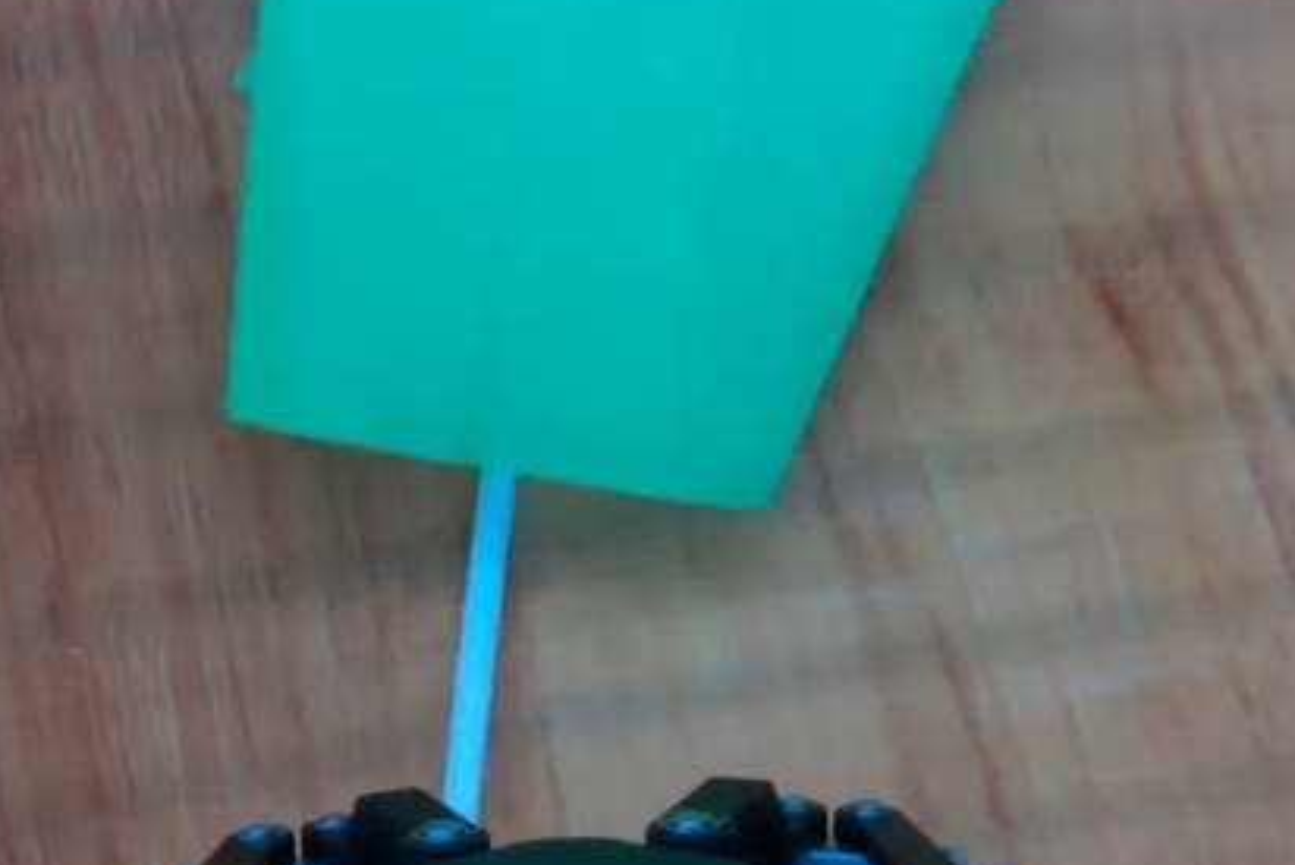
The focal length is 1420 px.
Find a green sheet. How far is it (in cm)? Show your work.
Location: (611, 58)
Endpoints: (248, 144), (910, 183)
Size in the image = √((910 - 248)² + (183 - 144)²) = 663 px
Actual size ≈ 13.1 cm
Depth = focal length · actual size / size in the image = 1420 · 13.1 / 663 = 28.1 cm
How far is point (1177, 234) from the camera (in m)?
0.302
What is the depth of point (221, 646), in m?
0.311
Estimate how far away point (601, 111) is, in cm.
27.8
